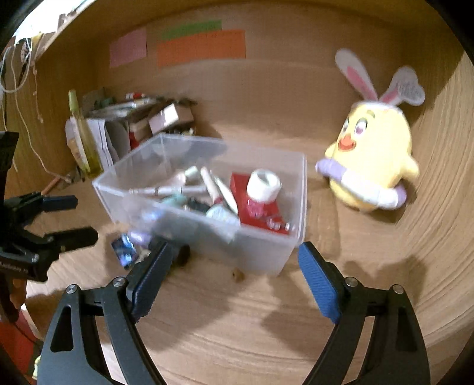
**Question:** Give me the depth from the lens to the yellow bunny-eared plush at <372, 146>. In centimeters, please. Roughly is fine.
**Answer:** 18 centimeters

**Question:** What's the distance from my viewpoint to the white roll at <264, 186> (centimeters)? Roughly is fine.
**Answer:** 21 centimeters

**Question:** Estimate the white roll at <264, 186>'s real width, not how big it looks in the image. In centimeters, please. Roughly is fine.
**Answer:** 4 centimeters

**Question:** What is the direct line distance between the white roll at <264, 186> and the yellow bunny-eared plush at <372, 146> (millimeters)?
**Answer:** 161 millimeters

